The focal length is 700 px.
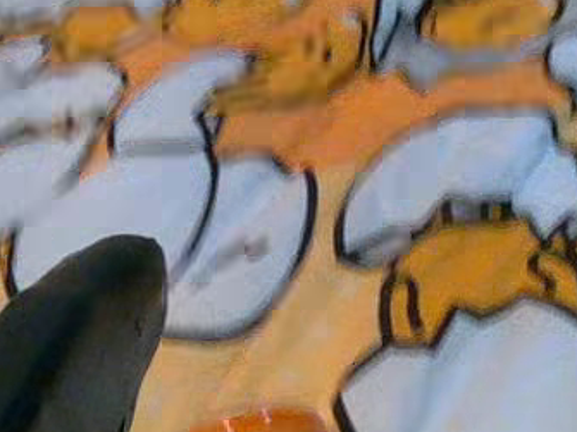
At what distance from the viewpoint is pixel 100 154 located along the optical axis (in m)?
0.454

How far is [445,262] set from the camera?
31.9cm

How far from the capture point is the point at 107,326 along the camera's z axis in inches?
3.25

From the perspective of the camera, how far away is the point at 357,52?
0.475 meters

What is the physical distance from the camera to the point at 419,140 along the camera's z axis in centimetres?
38.7

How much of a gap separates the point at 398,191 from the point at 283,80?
5.65 inches

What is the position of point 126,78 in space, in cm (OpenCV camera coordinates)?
(-12.0, -10.3, 53.0)

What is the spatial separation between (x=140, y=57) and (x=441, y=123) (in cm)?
26.6

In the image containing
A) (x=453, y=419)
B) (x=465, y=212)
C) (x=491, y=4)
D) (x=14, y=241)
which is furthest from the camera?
(x=491, y=4)

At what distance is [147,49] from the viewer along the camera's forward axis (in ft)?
1.846

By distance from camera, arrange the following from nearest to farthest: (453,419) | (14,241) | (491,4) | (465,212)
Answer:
(453,419)
(465,212)
(14,241)
(491,4)

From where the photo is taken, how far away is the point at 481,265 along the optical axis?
31.5 centimetres

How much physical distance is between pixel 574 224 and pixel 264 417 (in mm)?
176

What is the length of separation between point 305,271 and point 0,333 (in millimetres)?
262

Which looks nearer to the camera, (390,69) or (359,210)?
(359,210)

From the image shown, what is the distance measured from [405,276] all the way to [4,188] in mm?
275

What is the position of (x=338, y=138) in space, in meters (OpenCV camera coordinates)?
(0.030, -0.045, 0.407)

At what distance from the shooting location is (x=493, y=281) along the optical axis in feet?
1.007

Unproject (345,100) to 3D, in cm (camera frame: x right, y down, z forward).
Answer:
(3.6, -7.3, 43.8)

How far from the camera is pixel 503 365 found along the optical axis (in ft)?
0.905

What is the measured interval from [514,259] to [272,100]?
200 mm

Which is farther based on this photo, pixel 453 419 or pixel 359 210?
pixel 359 210

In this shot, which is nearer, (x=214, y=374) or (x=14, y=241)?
(x=214, y=374)
